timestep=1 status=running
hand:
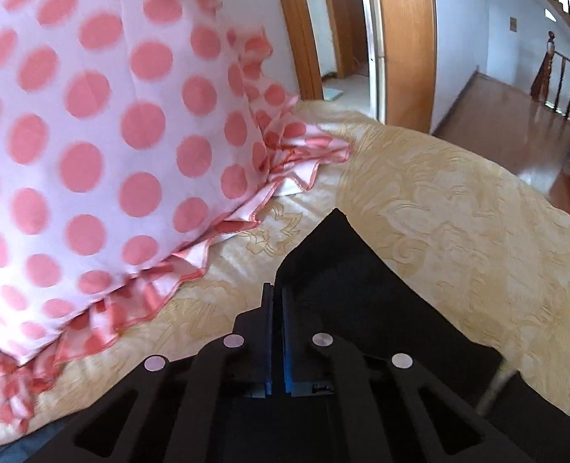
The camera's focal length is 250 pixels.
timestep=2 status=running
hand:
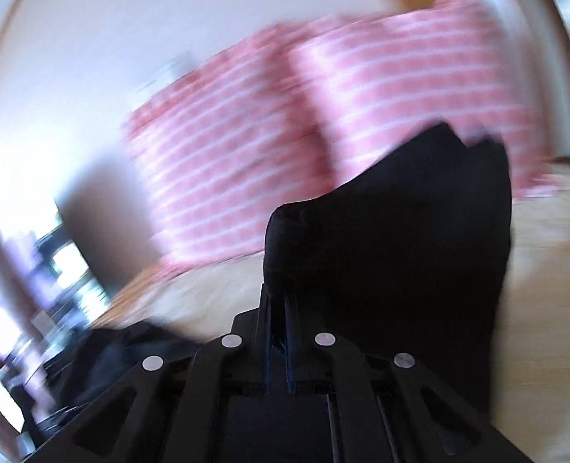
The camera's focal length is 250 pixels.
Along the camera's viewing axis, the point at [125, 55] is 50.5cm out.
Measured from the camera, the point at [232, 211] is 50.1cm away.
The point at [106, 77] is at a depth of 54.6cm.
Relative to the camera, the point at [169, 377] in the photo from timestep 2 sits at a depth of 6.1cm.
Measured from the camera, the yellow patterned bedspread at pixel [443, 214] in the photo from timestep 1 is 16.0cm away.
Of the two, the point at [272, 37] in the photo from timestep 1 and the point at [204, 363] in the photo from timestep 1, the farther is the point at [272, 37] in the photo from timestep 1.
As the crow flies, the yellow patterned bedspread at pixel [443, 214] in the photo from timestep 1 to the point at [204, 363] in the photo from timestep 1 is 17.7cm.
